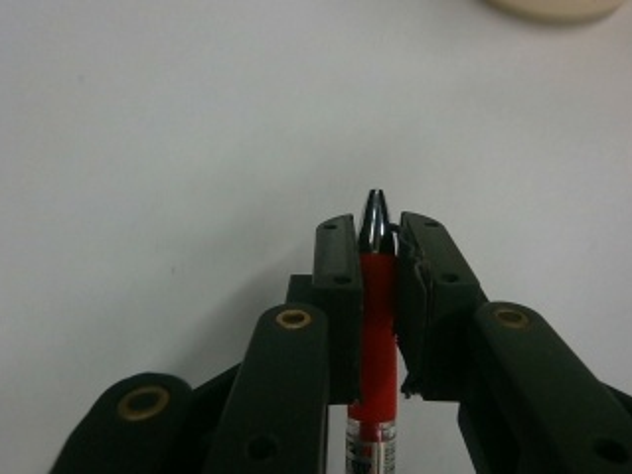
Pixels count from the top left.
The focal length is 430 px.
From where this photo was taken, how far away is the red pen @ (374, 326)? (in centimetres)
I'd say 10.2 cm.

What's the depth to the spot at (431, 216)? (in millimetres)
163 mm, roughly.

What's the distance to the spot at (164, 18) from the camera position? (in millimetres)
I'd say 202 mm.

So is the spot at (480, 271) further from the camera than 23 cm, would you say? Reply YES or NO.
NO

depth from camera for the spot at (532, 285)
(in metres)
I'd say 0.153 m.

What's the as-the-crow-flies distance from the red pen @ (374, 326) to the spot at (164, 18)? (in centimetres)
Straight line: 17.9 cm.

